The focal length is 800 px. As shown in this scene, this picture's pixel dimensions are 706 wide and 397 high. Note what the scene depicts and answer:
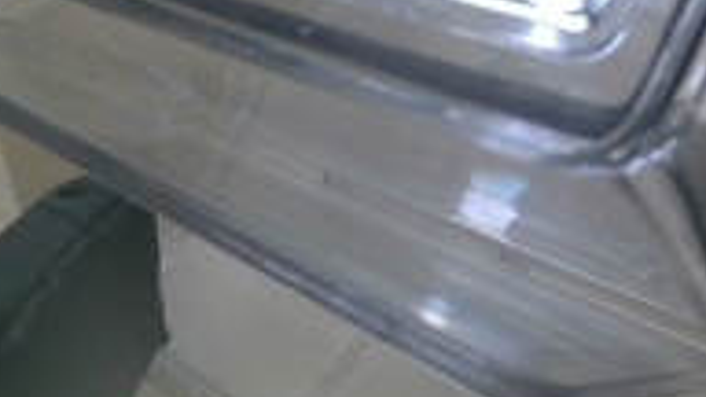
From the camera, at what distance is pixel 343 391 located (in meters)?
0.279

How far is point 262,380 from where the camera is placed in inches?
11.41

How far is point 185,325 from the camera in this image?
316 millimetres

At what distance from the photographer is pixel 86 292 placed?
0.081 meters

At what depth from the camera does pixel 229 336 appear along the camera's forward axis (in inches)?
12.08

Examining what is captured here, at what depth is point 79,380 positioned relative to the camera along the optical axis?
0.080m

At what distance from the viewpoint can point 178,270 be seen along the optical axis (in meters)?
0.337

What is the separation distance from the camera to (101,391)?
0.085 metres
